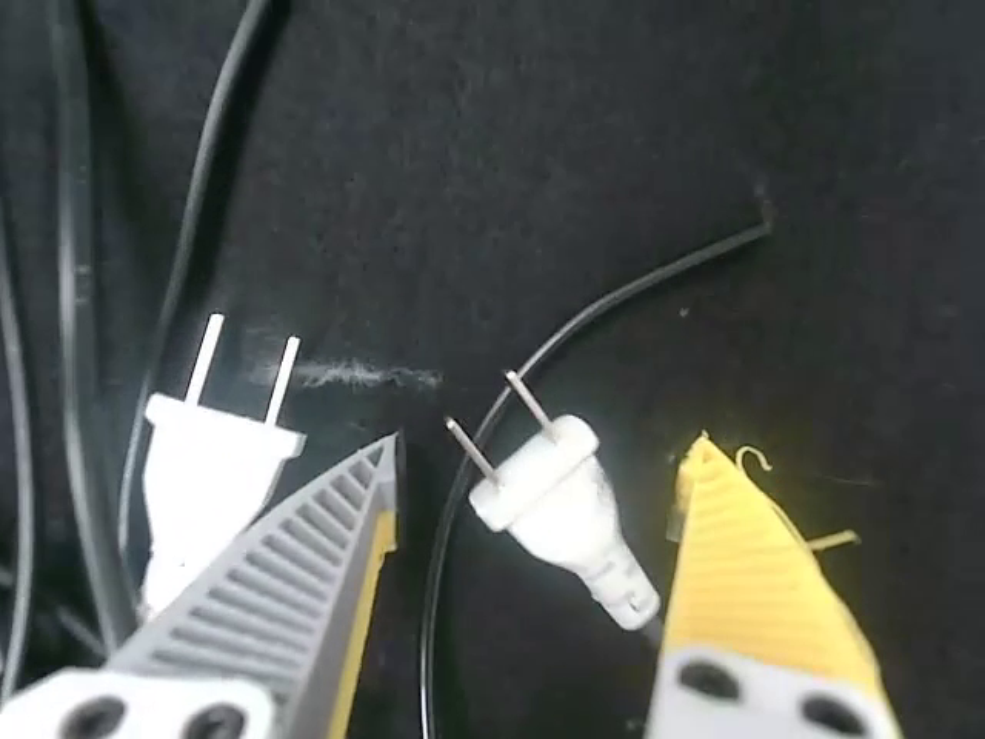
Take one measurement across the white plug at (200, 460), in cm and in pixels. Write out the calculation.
Actual size ≈ 2.1 cm
Edge pixels: (154, 427), (260, 505)
Size in the image = √((260 - 154)² + (505 - 427)²) = 132 px
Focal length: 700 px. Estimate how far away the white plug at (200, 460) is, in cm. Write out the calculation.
Distance = focal length × actual size / size in the image = 700 × 2.1 / 132 = 11.1 cm
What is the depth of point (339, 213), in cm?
12.5
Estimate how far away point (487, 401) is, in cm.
13.0
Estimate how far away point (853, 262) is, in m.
0.135
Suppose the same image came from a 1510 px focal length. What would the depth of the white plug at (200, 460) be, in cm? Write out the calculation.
Distance = focal length × actual size / size in the image = 1510 × 2.1 / 132 = 24.0 cm
